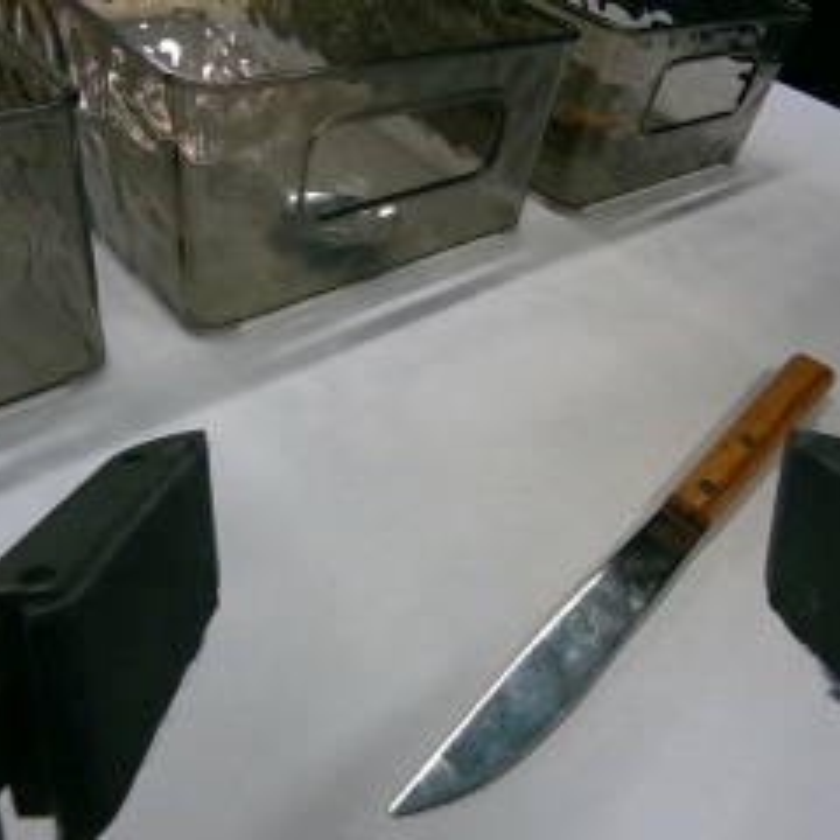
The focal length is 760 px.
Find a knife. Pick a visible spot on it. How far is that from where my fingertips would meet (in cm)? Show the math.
Where the fingertips would meet: pixel (498, 471), depth ≈ 11.4 cm
Knife: pixel (621, 593), depth ≈ 18.6 cm
Ahead = object depth − fingertip depth = 18.6 − 11.4 = 7.2 cm
Right of the fingertips ≈ 3.6 cm
Down from the fingertips ≈ 3.5 cm
Distance = √(ahead² + right² + down²) = √(7.2² + 3.6² + 3.5²) = 8.8 cm
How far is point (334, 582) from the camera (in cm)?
17.5
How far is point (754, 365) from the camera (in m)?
0.270
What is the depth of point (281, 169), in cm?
20.5
